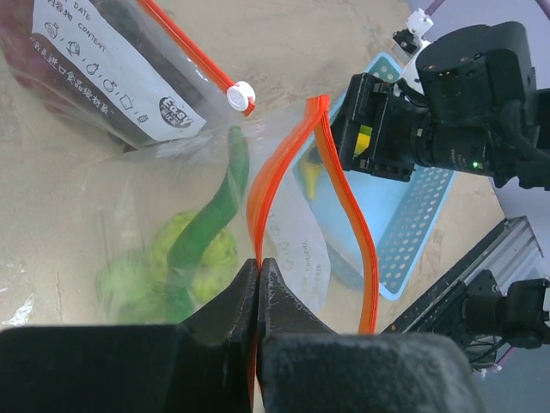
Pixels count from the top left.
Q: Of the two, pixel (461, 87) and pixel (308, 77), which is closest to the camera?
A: Pixel (461, 87) is nearer the lens.
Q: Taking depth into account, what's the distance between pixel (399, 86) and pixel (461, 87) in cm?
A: It's about 11.1 cm.
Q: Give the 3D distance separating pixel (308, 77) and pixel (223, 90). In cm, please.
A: Just about 34.6 cm.
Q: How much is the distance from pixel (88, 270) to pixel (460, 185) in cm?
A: Looks like 63.2 cm.
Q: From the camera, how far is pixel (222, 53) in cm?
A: The camera is 45.0 cm from pixel (222, 53).
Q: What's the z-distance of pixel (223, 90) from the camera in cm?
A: 20.4 cm, roughly.
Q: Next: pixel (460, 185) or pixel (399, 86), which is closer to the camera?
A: Closer: pixel (399, 86)
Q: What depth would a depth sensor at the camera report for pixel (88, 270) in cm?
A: It's roughly 33.1 cm from the lens.
